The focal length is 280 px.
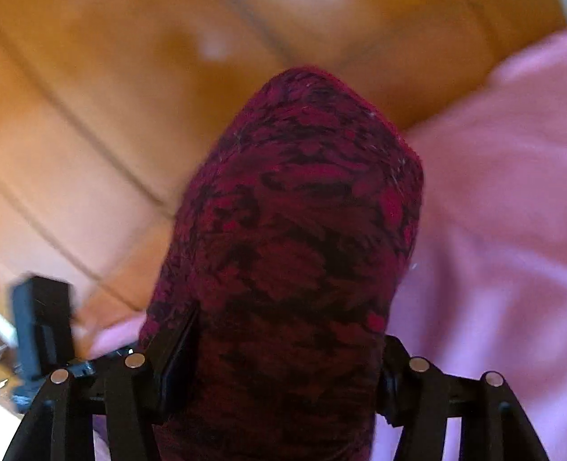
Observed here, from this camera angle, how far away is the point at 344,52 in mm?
447

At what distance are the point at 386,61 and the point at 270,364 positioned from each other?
0.573 metres

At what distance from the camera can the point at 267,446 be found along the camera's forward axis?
65 millimetres

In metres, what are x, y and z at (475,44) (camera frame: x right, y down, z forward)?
(0.428, -0.417, 0.400)

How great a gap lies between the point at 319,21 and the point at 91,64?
487 millimetres

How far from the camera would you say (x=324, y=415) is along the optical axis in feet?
0.224

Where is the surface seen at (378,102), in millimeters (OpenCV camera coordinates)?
(194, -262, 501)

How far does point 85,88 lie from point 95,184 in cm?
25.2

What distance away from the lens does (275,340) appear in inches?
3.01

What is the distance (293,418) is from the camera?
0.068 metres

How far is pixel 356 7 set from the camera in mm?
389

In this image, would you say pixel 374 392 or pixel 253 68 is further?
pixel 253 68

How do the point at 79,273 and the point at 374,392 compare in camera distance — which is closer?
the point at 374,392

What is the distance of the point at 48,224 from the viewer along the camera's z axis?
0.633m

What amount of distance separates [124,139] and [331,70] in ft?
1.539

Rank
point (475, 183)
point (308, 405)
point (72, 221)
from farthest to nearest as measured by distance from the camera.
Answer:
point (72, 221) → point (475, 183) → point (308, 405)

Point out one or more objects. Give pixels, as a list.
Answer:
- pink cover (523, 210)

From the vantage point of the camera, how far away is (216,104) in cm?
51.0
